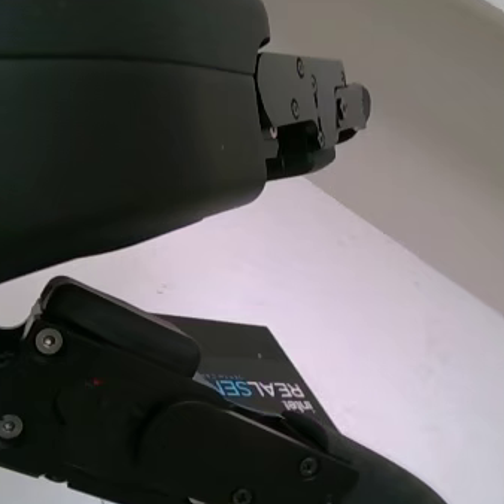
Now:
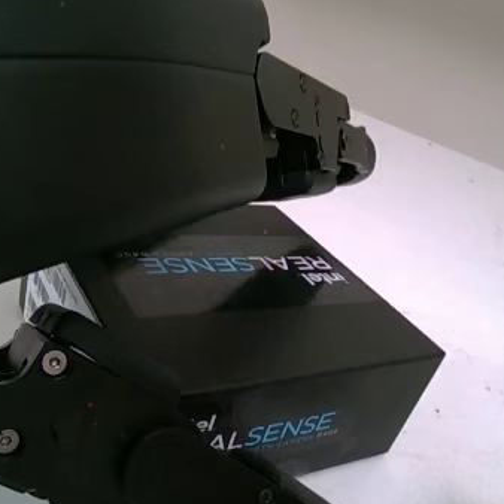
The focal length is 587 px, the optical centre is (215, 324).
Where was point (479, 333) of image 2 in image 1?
[402, 435]
